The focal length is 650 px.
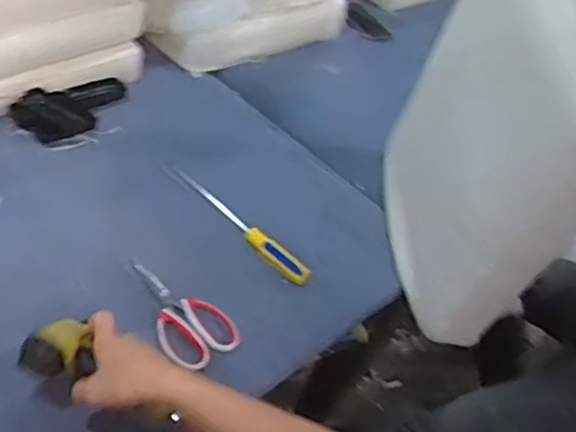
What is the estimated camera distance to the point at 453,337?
0.976 metres

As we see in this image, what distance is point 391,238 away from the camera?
1.085 meters

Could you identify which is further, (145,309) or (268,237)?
(268,237)

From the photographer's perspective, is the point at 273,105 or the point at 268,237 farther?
the point at 273,105

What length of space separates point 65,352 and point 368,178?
2.231ft

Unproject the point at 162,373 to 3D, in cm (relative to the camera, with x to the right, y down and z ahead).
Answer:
(-12.3, 15.3, 62.1)

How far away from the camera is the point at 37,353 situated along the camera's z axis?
26.83 inches

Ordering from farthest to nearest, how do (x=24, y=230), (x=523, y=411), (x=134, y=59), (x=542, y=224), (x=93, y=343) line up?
(x=134, y=59) → (x=523, y=411) → (x=24, y=230) → (x=542, y=224) → (x=93, y=343)

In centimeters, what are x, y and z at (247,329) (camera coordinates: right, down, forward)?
(-5.7, 15.5, 88.8)

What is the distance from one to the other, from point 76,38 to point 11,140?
0.223m

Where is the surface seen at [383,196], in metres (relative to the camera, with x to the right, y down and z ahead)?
(0.162, -0.034, 1.183)

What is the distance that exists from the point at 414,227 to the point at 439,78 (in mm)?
249

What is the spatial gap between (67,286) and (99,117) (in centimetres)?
38.7

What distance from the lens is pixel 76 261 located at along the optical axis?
2.910 ft

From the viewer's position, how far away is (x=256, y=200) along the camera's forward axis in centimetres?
102.8

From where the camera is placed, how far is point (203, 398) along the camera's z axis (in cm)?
58.7

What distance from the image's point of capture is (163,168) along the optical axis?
1.052m

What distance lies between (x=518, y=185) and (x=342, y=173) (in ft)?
1.555

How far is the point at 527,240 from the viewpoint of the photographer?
2.697ft

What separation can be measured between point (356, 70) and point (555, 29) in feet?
2.053

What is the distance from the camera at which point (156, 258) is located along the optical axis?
0.915 m

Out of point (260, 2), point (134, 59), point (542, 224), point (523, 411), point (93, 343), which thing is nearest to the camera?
point (93, 343)

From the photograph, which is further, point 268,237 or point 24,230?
point 268,237
